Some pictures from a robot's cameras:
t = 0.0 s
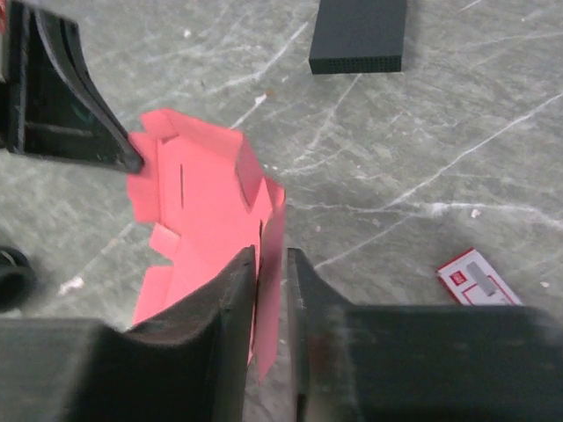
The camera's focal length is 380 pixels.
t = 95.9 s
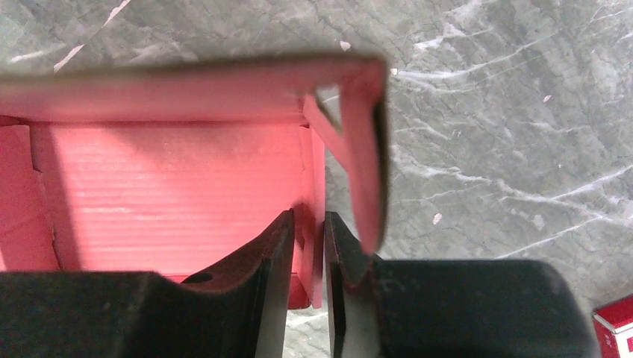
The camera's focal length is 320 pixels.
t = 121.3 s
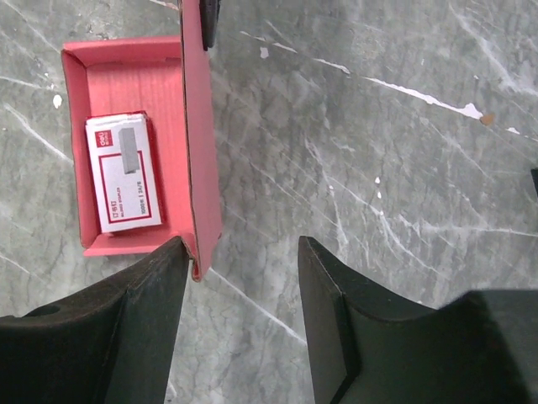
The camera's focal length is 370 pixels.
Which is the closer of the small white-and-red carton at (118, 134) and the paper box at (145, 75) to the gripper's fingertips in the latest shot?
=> The small white-and-red carton
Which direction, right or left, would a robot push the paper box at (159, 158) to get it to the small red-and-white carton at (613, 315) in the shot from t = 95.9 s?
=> Right
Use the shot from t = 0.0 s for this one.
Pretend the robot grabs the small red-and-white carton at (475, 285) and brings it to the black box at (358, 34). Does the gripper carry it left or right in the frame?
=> Left
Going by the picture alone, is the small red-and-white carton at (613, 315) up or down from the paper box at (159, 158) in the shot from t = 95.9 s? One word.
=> Down
